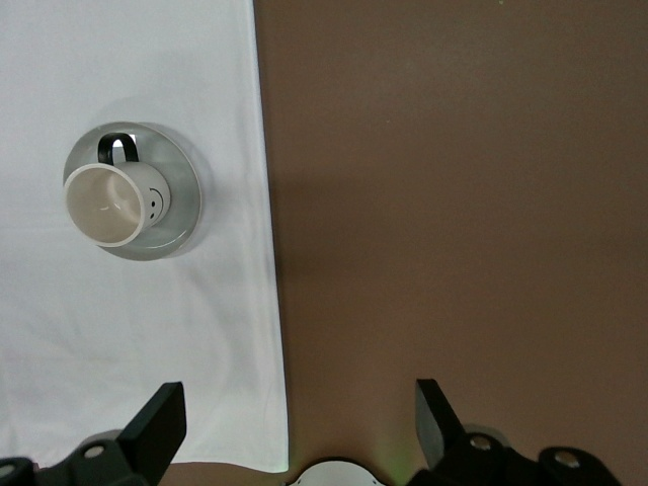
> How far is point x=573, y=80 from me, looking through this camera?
457 mm
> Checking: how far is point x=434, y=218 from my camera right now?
515 mm
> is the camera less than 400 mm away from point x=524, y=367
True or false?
false
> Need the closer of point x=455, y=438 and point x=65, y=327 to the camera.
point x=455, y=438
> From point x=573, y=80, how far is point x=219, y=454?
745 mm
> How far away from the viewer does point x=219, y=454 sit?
650 mm
